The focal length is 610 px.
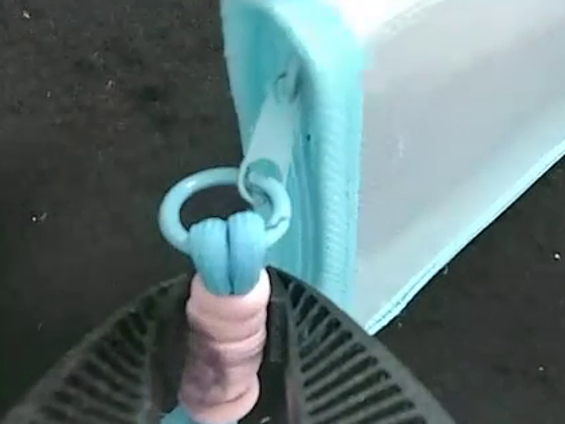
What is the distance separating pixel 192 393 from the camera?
0.119 metres

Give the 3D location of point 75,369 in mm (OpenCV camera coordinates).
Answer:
(-33, 25, 95)

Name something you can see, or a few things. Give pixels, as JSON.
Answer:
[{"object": "zipper slider", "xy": [270, 140]}, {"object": "blue pull cord", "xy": [222, 341]}]

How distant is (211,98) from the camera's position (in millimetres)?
217

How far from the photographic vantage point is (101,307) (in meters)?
0.183

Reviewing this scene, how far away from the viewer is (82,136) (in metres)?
0.199

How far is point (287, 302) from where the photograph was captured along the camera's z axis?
11.6 centimetres

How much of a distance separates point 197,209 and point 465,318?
0.342 ft

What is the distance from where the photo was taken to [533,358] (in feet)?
0.741

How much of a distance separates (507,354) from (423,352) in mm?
35

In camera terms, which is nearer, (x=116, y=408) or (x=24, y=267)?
(x=116, y=408)

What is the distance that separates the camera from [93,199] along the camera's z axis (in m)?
0.193

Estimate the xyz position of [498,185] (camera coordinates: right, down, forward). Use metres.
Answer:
(0.085, -0.010, 0.241)

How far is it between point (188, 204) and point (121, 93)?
0.045 metres

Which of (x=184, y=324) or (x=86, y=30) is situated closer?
(x=184, y=324)

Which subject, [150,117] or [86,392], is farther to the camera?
[150,117]

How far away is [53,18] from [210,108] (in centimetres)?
6.2

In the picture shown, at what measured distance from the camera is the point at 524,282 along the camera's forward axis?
0.774 feet
